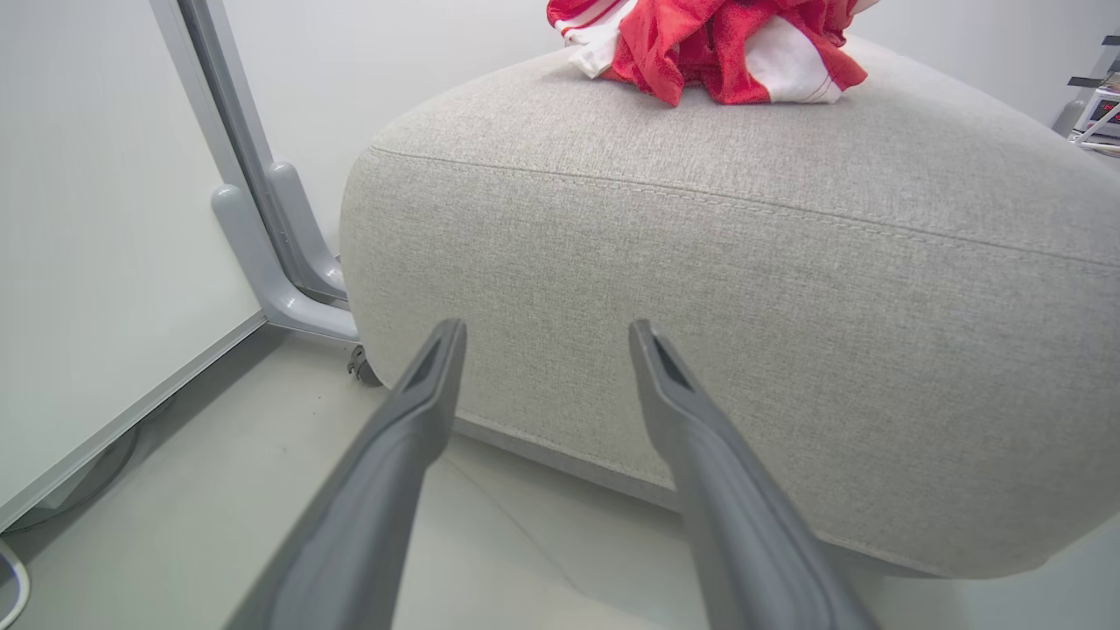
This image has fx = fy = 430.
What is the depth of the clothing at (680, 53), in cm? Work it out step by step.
Real span ~ 17.8 cm
Edges: (576, 53), (844, 53)
Span in the image = 844 - 576 = 268 px
Distance from the camera = focal length * real span / span in the image = 430 * 17.8 / 268 = 28.6 cm
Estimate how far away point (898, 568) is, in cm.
28.6
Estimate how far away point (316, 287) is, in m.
0.616
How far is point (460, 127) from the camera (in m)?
0.296
